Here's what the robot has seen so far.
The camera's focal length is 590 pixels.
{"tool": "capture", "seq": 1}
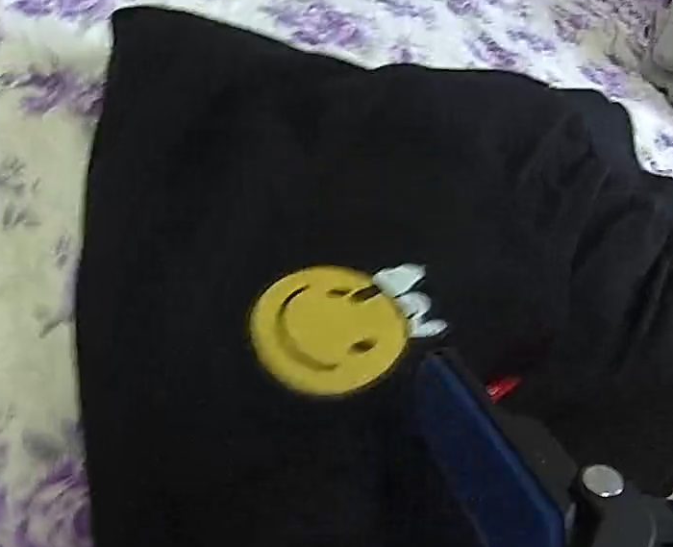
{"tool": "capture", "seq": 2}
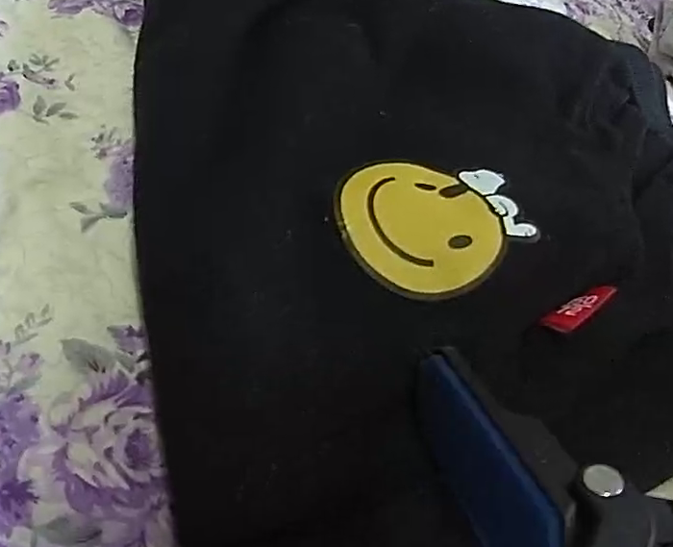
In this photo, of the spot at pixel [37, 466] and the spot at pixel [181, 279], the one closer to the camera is the spot at pixel [37, 466].
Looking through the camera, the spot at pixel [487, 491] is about 3.6 inches away.
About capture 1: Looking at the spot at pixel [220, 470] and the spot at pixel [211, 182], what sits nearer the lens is the spot at pixel [220, 470].
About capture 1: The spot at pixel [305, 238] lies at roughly 6.8 inches from the camera.
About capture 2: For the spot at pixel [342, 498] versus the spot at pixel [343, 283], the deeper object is the spot at pixel [343, 283].
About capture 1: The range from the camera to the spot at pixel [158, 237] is 6.4 inches.
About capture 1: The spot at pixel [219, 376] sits 5.7 inches from the camera.
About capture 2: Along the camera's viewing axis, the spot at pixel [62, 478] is 3.7 inches out.
